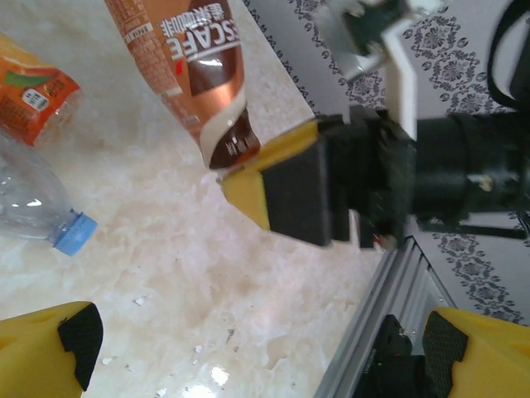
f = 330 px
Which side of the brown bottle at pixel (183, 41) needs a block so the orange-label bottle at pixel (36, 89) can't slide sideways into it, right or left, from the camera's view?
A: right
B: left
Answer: B
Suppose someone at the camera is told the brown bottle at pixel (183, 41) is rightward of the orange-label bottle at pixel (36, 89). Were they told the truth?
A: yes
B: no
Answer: A
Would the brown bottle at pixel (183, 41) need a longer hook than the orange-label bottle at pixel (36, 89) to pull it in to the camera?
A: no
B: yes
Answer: A
